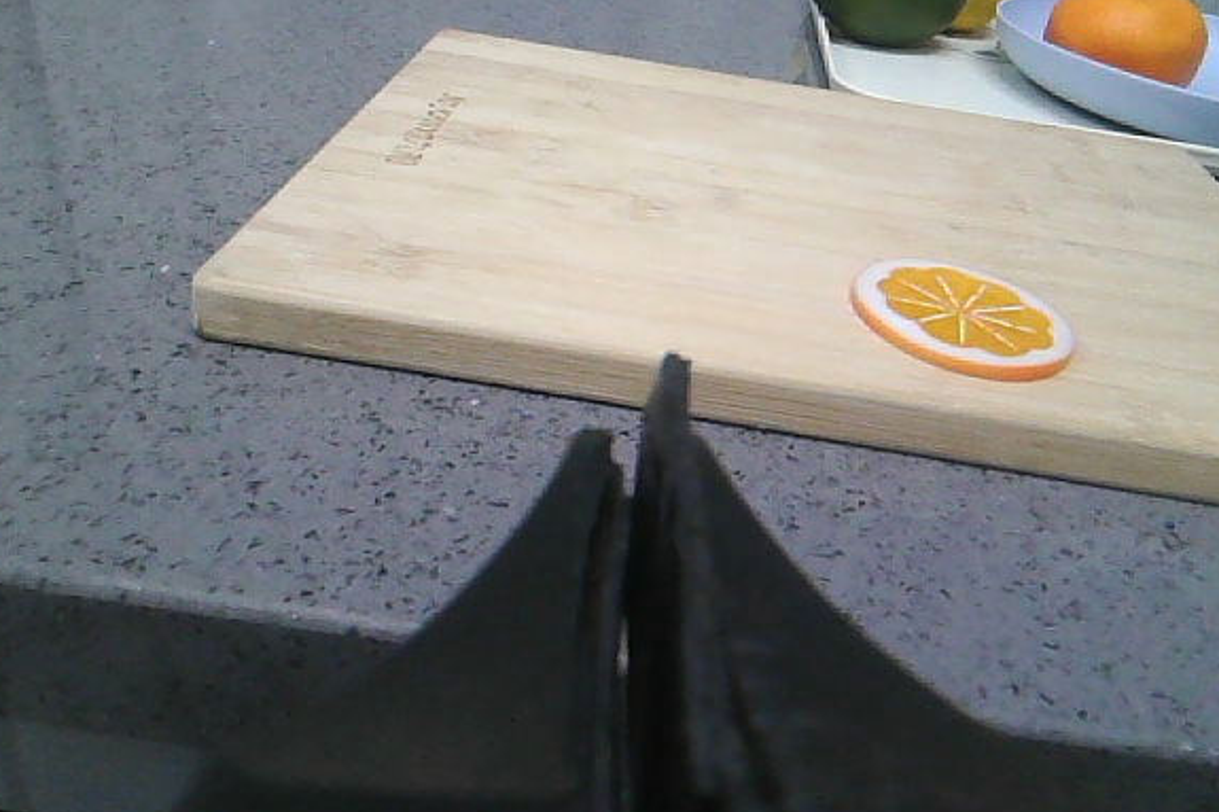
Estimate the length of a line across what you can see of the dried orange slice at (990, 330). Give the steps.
Physical size ≈ 5.7 cm
Edge pixels: (855, 285), (1068, 356)
Size in the image = √((1068 - 855)² + (356 - 285)²) = 225 px
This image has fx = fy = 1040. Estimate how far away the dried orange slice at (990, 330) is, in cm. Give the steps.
Distance from the camera = focal length × physical size / size in the image = 1040 × 5.7 / 225 = 26.3 cm
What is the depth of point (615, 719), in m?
0.086
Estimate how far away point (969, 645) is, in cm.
20.1
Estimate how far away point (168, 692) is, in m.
0.189
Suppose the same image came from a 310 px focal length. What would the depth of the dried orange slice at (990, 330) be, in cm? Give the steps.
Distance from the camera = focal length × physical size / size in the image = 310 × 5.7 / 225 = 7.9 cm
